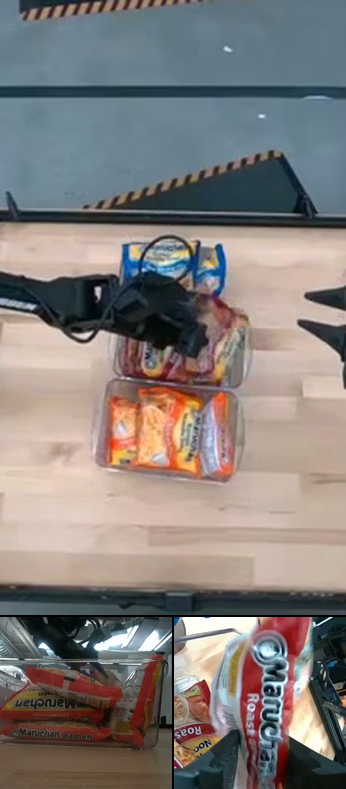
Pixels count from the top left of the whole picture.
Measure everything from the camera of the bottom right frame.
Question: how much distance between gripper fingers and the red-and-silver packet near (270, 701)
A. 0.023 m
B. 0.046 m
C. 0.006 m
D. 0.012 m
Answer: B

